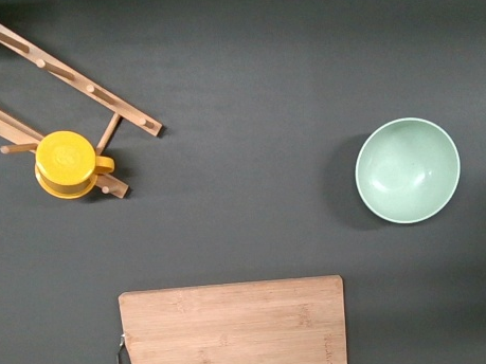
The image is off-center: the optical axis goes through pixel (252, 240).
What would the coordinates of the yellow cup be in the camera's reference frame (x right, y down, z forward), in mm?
(-218, -88, 487)
